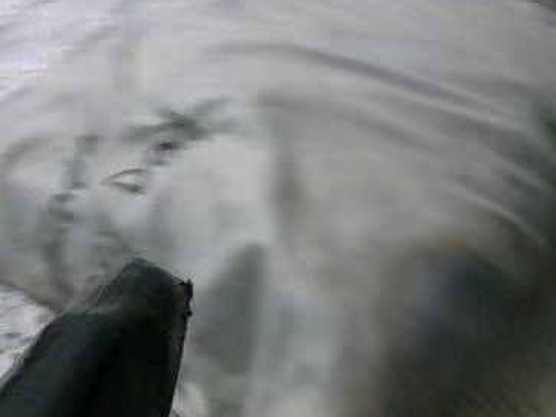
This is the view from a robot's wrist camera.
[request] Give the 3D distance separating the spot at pixel [458, 106] and the spot at pixel [161, 226].
[reply] Around 18.8 cm
[request] Give the depth of the spot at pixel [94, 13] relative to the camera.
[reply] Around 70.6 cm
[request] Looking at this photo, what's the depth of the spot at pixel [198, 123]?
[reply] Around 32.6 cm
